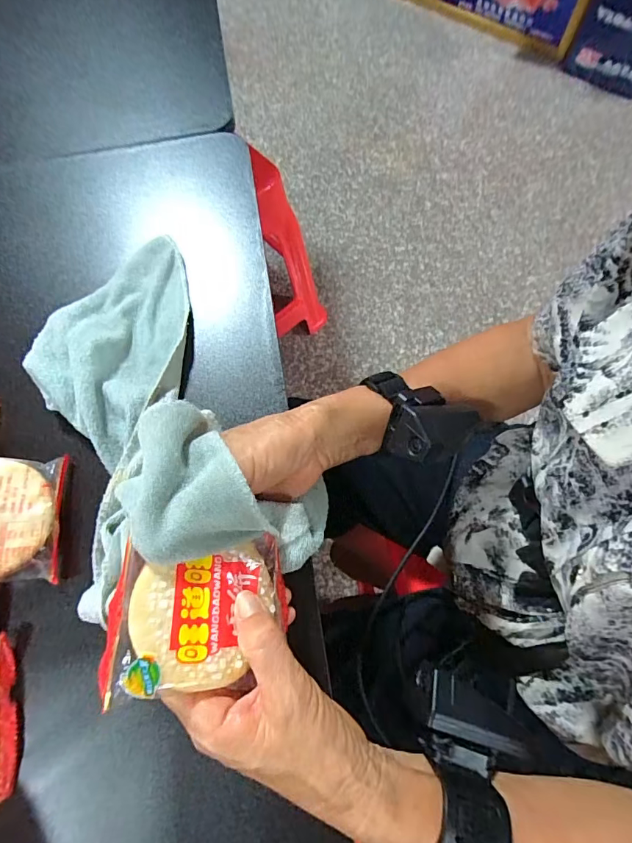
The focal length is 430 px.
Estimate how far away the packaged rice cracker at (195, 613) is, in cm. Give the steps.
Endpoints: (106, 623), (288, 623)
Real span ≈ 9.7 cm
Span in pixels = 288 - 106 = 182 px
Distance = focal length × real span / span in pixels = 430 × 9.7 / 182 = 22.9 cm
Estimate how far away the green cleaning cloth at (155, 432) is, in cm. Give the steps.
Endpoints: (138, 249), (227, 549)
Real span ≈ 22.7 cm
Span in pixels = √((227 - 138)² + (549 - 249)²) = 313 px
Distance = focal length × real span / span in pixels = 430 × 22.7 / 313 = 31.2 cm
